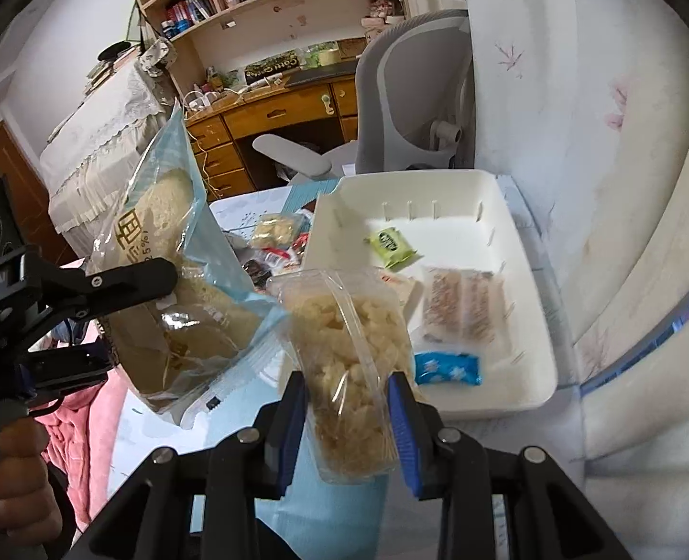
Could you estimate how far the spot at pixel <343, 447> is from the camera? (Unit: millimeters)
115
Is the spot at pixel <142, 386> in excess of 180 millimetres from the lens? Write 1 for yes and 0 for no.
0
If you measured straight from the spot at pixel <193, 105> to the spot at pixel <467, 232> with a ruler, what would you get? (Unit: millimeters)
1461
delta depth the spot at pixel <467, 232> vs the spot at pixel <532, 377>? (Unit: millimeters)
177
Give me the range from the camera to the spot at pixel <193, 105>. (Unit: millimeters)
1151
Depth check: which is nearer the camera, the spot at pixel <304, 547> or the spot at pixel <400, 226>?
spot at pixel <304, 547>
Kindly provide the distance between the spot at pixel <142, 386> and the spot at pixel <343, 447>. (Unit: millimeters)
102
